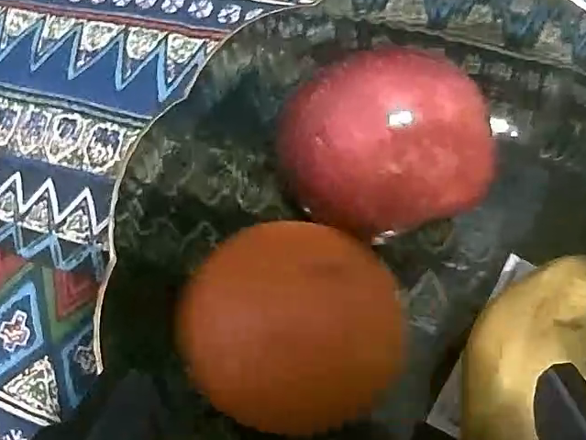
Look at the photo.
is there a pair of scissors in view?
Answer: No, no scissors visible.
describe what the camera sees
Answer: A dark bowl holding a shiny red fruit, a round orange item and part of a yellow one, set on a blue patterned cloth.
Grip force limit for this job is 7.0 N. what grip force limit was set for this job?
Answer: The grip force limit is 7.0 N.
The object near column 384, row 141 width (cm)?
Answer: 6.8
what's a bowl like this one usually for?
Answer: It's normally used to hold or serve food such as fruit.
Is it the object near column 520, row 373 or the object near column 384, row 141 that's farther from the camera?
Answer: object near column 384, row 141
